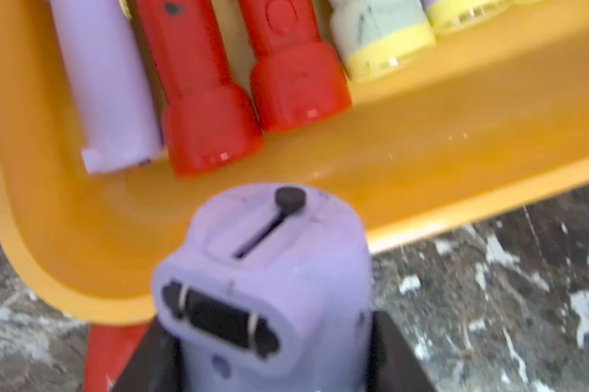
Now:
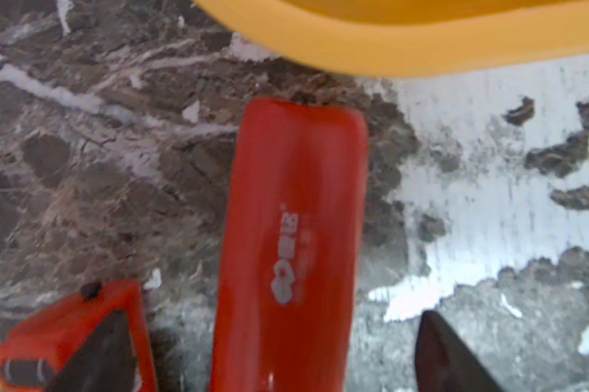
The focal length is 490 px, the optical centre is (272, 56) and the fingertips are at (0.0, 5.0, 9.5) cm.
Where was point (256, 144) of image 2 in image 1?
[95, 339]
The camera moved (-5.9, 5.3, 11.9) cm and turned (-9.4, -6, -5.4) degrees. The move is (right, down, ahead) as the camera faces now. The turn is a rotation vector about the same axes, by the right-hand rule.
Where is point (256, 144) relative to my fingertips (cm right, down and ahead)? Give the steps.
Same point in image 1: (95, 339)
Lens distortion: small
Corrected for the turn = (95, 339) rotated by (9.4, 6, 5.4) degrees = (142, 220)
Disparity in x = 142 - 256 = -114 px
Pixels from centre = 142 - 272 = -130 px
Depth = (focal length * move right - pixels from centre * move ahead) / disparity = (490 * (-5.9) - (-130) * 11.9) / (-114) = (-2891 - (-1547)) / (-114) = -1344 / (-114) = 11.8 cm
Right of the camera = (x - centre x) * depth / focal length = (256 - 272) * 11.8 / 490 = -0.4 cm
Down from the camera = (y - centre y) * depth / focal length = (144 - 56) * 11.8 / 490 = 2.1 cm
Offset = (right, down, depth) - fingertips = (-0.4, 2.1, 11.8) - (0.0, 5.0, 9.5) = (-0.4, -2.9, 2.3) cm
Between the fingers? no
